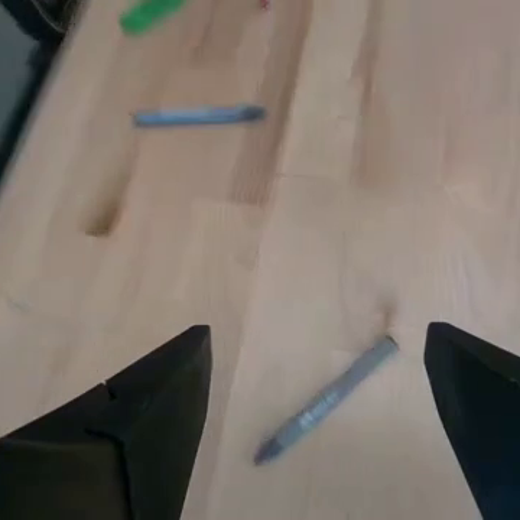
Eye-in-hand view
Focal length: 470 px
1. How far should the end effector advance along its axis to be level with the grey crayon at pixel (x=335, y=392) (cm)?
9.4 centimeters.
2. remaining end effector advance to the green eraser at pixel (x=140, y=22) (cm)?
28.4 centimeters.
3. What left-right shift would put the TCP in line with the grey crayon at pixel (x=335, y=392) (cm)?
2.0 centimeters to the right.
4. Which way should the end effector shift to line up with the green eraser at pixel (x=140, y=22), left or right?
Left.
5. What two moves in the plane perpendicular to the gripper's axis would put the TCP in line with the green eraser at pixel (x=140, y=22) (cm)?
10.7 centimeters to the left; 10.1 centimeters up.
